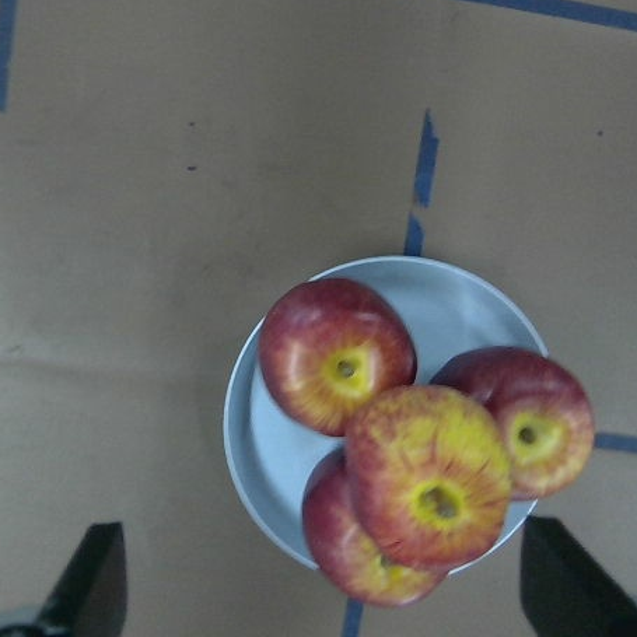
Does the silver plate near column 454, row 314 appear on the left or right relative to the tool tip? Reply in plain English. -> Right!
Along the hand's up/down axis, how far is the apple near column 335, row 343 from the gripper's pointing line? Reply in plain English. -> Looks like 2.3 cm up.
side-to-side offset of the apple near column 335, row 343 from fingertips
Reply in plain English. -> Close to 1.6 cm to the right.
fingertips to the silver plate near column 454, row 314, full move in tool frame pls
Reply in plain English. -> The gripper should go 8.9 cm to the right, 2.8 cm up and 20.5 cm forward.
